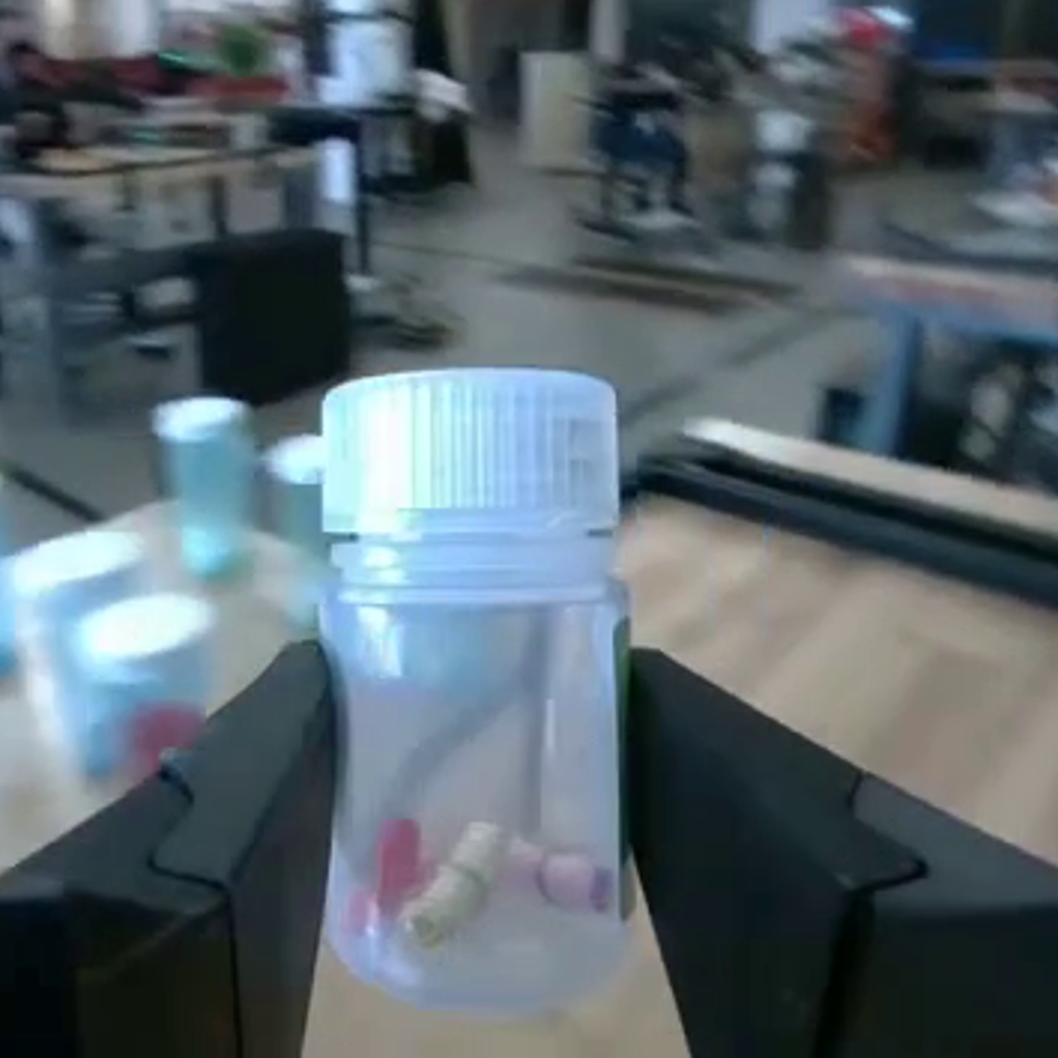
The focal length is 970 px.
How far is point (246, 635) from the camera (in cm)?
32.6
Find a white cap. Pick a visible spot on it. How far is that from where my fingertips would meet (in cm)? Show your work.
Where the fingertips would meet: pixel (493, 697), depth ≈ 11.0 cm
White cap: pixel (467, 449), depth ≈ 9.8 cm
Ahead = object depth − fingertip depth = 9.8 − 11.0 = -1.2 cm
Right of the fingertips ≈ -0.4 cm
Down from the fingertips ≈ -2.7 cm
Straight-line distance = √(ahead² + right² + down²) = √((-1.2)² + (-0.4)² + (-2.7)²) = 3.0 cm
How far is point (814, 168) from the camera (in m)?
5.307
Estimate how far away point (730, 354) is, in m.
3.862
